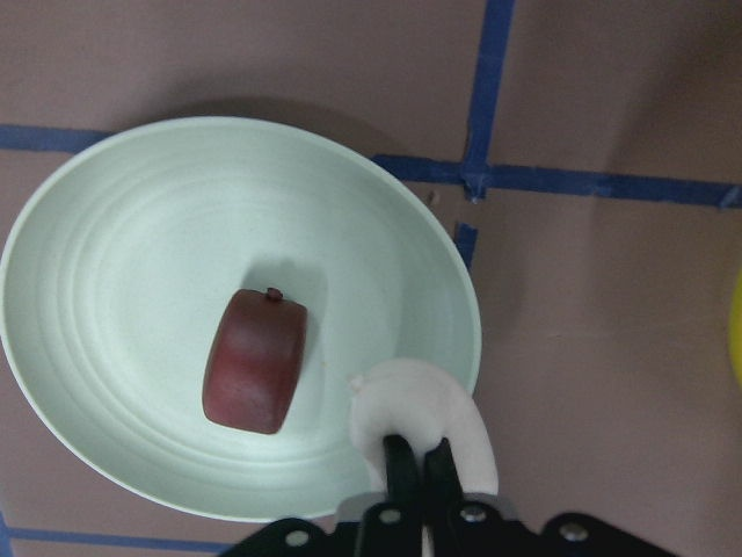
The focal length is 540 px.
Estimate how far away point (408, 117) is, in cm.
21.0
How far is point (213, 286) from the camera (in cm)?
23.8
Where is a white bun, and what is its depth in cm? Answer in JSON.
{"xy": [423, 410], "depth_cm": 15.5}
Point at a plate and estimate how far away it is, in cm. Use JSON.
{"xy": [116, 266], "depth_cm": 23.2}
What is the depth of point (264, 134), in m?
0.192
